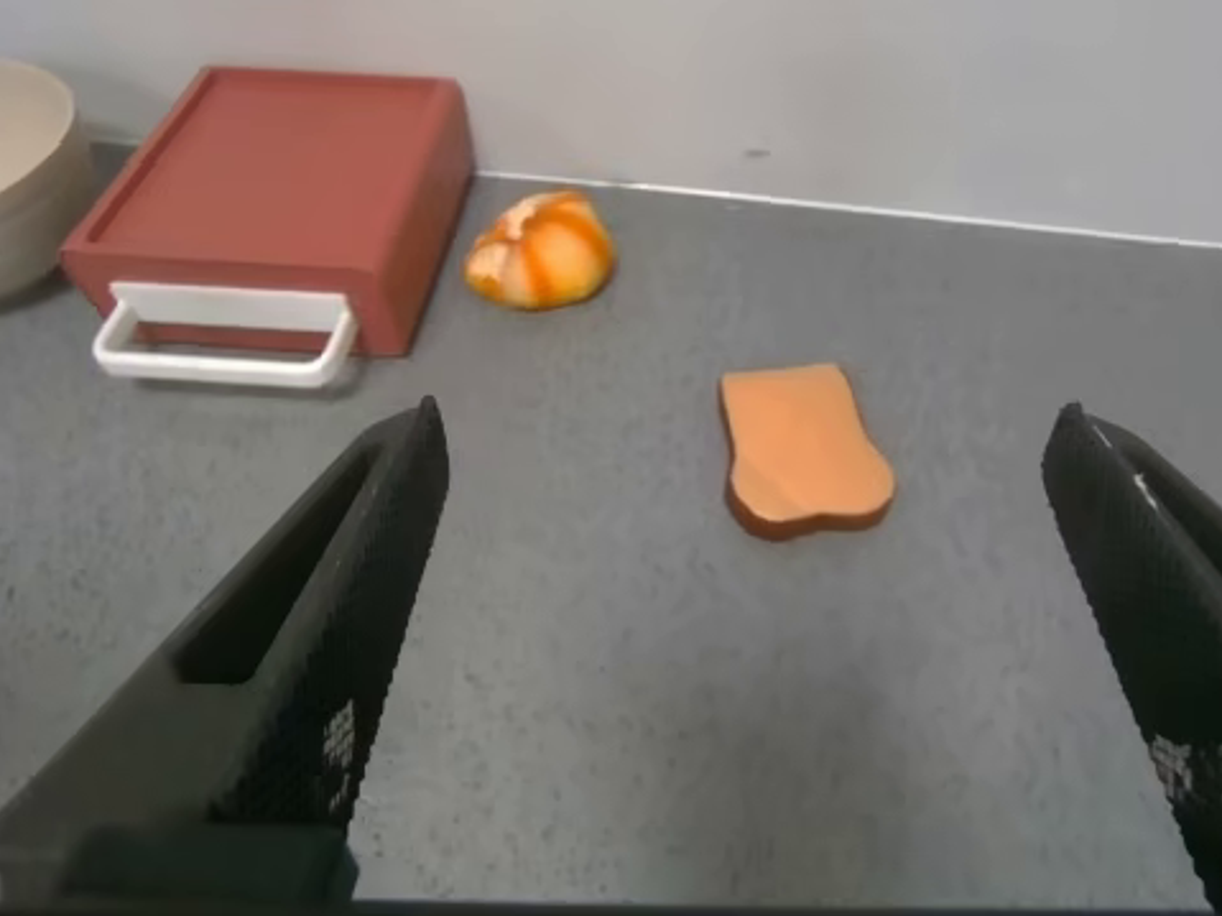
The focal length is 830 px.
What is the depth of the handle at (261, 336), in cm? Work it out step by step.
True span ≈ 15.5 cm
Endpoints: (104, 328), (351, 342)
Span in pixels = √((351 - 104)² + (342 - 328)²) = 247 px
Distance from the camera = focal length × true span / span in pixels = 830 × 15.5 / 247 = 52.1 cm
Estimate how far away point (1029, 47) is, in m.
0.551
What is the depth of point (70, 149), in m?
0.535
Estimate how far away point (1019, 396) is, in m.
0.547
